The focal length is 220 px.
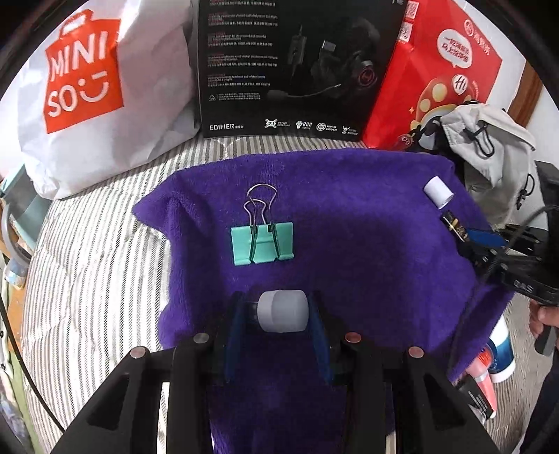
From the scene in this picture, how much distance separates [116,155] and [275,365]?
0.22 meters

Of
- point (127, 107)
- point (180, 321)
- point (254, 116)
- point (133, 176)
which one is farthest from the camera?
point (254, 116)

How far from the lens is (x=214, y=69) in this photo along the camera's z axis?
0.15 metres

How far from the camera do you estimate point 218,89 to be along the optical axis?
17.6 centimetres

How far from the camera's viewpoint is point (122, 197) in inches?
6.87

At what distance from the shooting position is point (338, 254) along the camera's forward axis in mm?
159

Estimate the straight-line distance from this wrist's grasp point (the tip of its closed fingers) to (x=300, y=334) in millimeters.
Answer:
28

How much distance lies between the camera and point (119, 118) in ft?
0.39

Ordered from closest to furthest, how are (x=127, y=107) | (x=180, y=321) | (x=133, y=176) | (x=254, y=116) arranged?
(x=180, y=321) < (x=127, y=107) < (x=133, y=176) < (x=254, y=116)

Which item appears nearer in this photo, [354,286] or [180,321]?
[180,321]

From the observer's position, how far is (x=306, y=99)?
0.20 metres

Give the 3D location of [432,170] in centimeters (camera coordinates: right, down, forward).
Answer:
(20.2, -9.3, 21.2)

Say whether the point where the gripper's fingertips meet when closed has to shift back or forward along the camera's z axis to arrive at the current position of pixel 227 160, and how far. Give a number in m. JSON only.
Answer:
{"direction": "forward", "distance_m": 0.025}

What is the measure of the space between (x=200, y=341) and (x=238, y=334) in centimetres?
2.0

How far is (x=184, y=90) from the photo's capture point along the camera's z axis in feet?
0.53

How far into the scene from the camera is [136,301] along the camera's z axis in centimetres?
12.8

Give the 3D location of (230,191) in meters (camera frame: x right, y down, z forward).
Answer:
(-0.035, -0.039, 0.158)

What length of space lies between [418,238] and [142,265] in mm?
248

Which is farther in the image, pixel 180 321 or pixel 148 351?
pixel 180 321

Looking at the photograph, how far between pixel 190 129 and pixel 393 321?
27.3 cm

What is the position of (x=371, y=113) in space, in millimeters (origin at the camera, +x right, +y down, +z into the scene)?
(124, -168, 222)

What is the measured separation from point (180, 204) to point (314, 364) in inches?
5.30

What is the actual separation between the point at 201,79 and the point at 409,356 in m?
0.26

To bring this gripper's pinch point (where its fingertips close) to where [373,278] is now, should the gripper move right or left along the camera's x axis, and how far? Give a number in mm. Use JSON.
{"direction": "right", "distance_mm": 75}

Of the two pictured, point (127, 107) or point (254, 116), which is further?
point (254, 116)

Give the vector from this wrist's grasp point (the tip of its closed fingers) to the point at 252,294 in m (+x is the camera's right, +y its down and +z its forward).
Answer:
(-0.016, -0.001, 0.006)

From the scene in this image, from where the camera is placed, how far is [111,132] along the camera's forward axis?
4.94 inches
